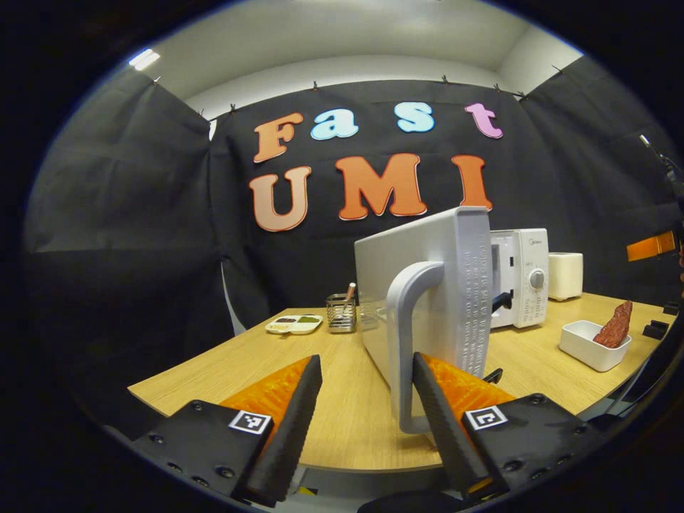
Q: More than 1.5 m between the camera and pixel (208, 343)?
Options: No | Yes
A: No
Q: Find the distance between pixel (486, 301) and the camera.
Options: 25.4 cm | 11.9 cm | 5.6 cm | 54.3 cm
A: 11.9 cm
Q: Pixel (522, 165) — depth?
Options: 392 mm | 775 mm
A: 775 mm
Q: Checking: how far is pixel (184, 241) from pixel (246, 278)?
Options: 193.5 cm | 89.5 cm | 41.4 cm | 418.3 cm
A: 41.4 cm
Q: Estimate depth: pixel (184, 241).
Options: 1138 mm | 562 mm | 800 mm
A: 800 mm
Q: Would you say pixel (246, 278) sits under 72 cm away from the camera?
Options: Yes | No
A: No
